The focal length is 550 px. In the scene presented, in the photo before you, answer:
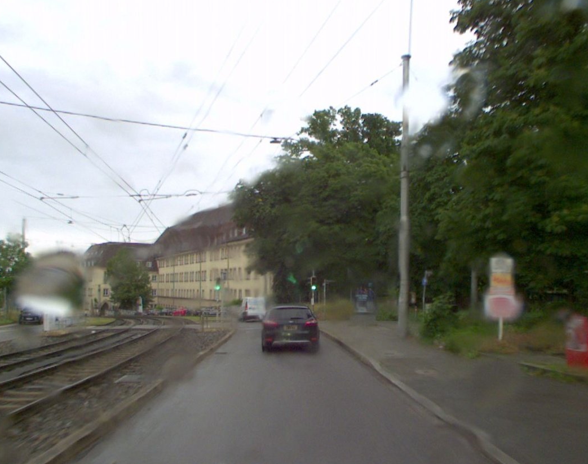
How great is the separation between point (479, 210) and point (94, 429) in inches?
512

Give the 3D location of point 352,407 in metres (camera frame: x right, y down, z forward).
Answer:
(0.82, 2.47, 7.54)

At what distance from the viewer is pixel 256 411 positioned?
23.4 feet

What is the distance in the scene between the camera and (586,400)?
7.57 m

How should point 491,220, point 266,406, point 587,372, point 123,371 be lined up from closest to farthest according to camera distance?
point 266,406 → point 587,372 → point 123,371 → point 491,220

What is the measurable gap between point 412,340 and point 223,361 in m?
7.29

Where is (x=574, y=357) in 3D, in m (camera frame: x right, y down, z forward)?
(5.01, 2.24, 9.78)

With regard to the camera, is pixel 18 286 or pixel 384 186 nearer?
pixel 384 186

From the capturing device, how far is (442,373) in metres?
10.5

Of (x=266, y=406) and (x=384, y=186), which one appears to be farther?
(x=384, y=186)

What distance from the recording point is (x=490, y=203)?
15110 mm

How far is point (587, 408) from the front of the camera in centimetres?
697

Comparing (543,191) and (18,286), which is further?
(18,286)

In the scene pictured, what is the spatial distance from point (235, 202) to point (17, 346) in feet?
129

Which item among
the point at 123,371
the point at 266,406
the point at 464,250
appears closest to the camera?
the point at 266,406

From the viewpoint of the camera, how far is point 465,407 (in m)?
7.20

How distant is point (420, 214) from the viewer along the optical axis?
142 feet

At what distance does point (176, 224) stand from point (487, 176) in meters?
24.2

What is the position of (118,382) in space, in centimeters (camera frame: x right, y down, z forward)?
(-319, 269, 957)

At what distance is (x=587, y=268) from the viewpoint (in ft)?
46.6

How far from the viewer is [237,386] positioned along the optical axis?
947 centimetres

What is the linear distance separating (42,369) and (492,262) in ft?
38.7

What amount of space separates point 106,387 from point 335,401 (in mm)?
4170
